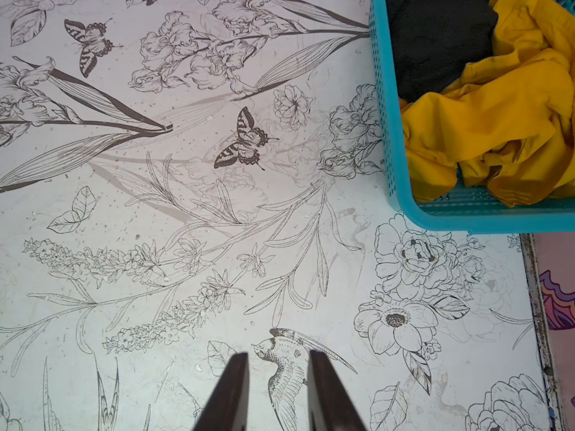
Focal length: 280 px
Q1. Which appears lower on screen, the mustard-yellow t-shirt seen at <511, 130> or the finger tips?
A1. the finger tips

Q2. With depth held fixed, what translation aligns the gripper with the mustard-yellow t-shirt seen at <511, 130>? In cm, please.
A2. right: 22.5 and up: 3.1

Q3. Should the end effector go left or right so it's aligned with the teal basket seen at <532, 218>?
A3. right

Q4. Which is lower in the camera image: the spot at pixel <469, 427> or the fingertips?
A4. the spot at pixel <469, 427>

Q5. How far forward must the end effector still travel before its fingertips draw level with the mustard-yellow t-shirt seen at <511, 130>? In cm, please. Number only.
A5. 21.5

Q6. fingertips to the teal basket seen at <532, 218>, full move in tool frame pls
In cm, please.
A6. right: 23.2, down: 3.3 and forward: 16.6

